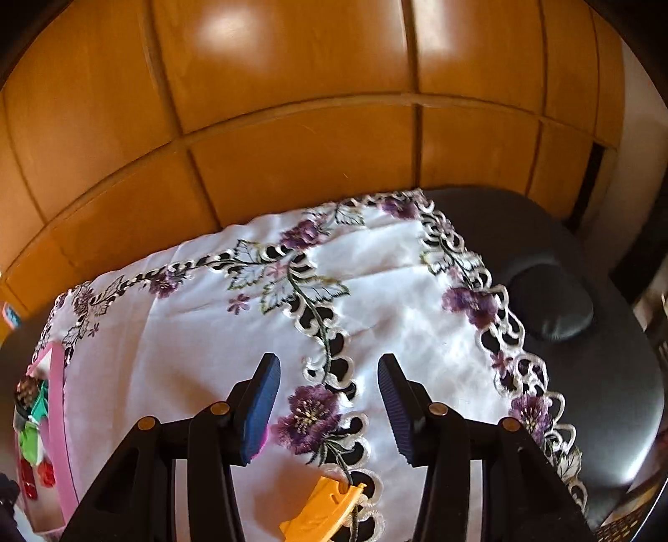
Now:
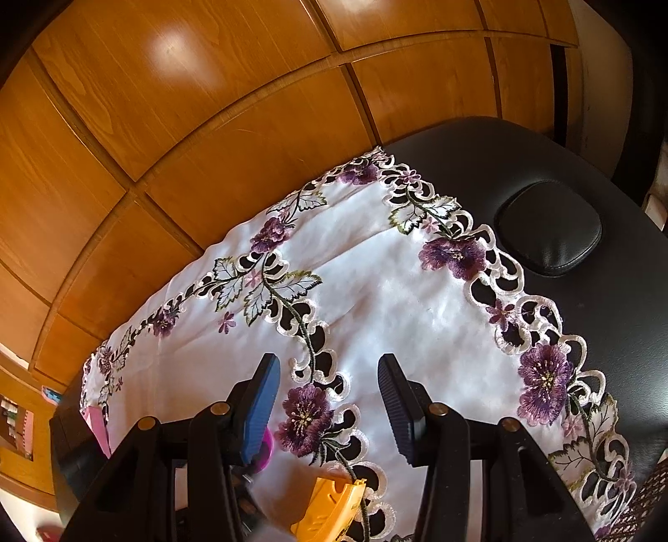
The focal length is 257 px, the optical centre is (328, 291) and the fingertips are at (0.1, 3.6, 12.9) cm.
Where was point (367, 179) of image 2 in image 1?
[405, 215]
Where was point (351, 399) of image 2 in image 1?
[361, 407]
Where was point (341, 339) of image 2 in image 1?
[361, 350]
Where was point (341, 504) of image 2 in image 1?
[344, 505]
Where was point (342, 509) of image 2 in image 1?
[344, 510]
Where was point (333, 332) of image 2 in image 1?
[353, 343]
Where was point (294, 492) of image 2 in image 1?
[285, 489]
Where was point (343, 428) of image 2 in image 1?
[348, 433]
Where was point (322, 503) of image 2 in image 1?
[322, 502]
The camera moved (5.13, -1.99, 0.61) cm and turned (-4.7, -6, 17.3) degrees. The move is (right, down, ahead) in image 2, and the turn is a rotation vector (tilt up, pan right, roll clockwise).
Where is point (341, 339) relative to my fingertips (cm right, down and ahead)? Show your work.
Same point in image 1: (361, 350)
Lens distortion: small
Corrected for the turn = (361, 350) rotated by (4.7, 6, -17.3) degrees = (401, 313)
Shift in x = 401 - 341 = 60 px
Pixels from centre = 401 - 328 = 73 px
Depth = (focal length × move right - pixels from centre × move ahead) / shift = (257 × 5.13 - 73 × 0.61) / 60 = (1318.41 - 44.53) / 60 = 1273.88 / 60 = 21.2 cm
Right of the camera = (x - centre x) × depth / focal length = (341 - 328) × 21.2 / 257 = 1.1 cm
Down from the camera = (y - centre y) × depth / focal length = (339 - 291) × 21.2 / 257 = 4.0 cm
Offset = (right, down, depth) - fingertips = (1.1, 4.0, 21.2) - (0.1, 3.6, 12.9) = (1.0, 0.4, 8.3) cm
Is that point where the fingertips would close? no
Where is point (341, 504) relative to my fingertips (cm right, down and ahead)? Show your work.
Same point in image 1: (344, 505)
Lens distortion: too large to triangulate
Estimated depth ≈ 11.7 cm
Right of the camera ≈ 0.8 cm
Down from the camera ≈ 13.1 cm
Offset = (right, down, depth) - fingertips = (0.8, 13.1, 11.7) - (0.1, 3.6, 12.9) = (0.7, 9.5, -1.2) cm
Is that point where the fingertips would close? no
